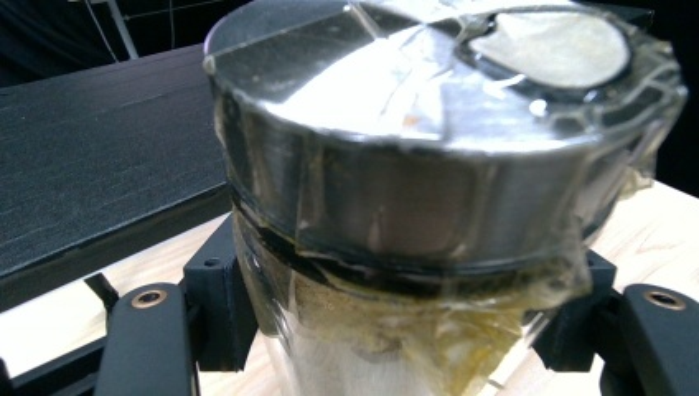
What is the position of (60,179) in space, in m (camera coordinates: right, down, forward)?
(-0.121, -0.008, 0.149)

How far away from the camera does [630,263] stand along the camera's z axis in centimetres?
36.8

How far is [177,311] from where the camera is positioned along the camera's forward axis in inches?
2.45

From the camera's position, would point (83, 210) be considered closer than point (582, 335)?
No

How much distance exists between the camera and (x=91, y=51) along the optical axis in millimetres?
1630

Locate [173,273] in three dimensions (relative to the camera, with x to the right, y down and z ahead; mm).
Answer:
(-191, 81, 386)

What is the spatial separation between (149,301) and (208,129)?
0.416ft

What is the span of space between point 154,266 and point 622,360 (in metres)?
0.426

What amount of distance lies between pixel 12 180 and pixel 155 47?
5.884 ft

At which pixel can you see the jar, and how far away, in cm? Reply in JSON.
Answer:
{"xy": [429, 165], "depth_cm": 4.3}

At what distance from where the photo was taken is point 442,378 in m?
0.062

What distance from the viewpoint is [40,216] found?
0.427ft

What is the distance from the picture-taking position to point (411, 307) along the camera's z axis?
0.054m

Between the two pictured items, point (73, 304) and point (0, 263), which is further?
point (73, 304)

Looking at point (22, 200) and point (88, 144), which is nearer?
point (22, 200)

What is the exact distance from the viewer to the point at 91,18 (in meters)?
1.550

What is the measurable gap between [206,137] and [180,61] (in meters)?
0.129

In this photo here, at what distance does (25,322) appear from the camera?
341 mm
